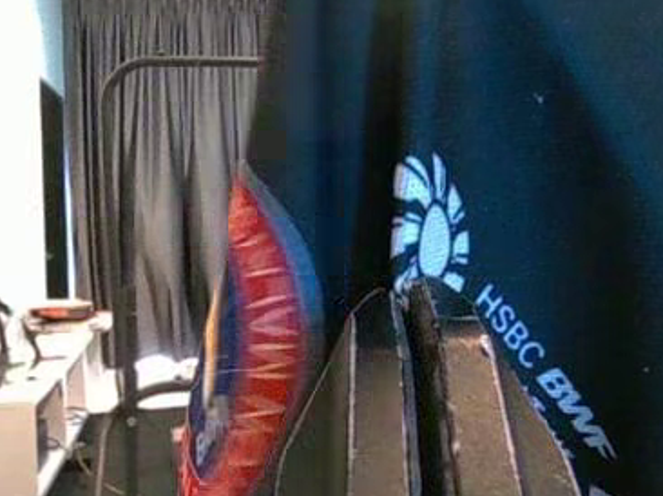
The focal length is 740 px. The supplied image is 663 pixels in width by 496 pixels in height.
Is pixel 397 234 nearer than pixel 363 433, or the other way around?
pixel 363 433

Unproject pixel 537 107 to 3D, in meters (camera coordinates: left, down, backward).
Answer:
(-0.035, -0.024, -0.122)

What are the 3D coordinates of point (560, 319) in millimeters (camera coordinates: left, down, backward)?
(-40, 12, -127)

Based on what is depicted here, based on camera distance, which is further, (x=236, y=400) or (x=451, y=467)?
(x=236, y=400)

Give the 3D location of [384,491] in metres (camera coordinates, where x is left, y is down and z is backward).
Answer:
(-0.005, 0.021, -0.065)

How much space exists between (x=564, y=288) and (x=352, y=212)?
41mm

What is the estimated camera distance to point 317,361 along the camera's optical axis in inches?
3.74

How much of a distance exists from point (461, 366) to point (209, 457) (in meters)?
0.06

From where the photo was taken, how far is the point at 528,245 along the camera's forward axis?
123mm

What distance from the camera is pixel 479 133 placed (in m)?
0.12

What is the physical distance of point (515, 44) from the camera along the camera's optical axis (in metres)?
0.12

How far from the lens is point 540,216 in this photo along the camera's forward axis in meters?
0.12

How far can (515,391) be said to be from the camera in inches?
2.92

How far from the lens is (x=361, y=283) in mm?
108

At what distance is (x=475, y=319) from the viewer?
0.270ft

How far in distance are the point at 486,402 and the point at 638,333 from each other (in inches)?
2.64

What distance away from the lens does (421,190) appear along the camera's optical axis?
115 millimetres

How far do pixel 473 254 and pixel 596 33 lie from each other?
47mm

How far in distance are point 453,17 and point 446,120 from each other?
17 millimetres

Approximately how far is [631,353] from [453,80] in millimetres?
57

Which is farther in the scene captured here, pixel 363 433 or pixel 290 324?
pixel 290 324
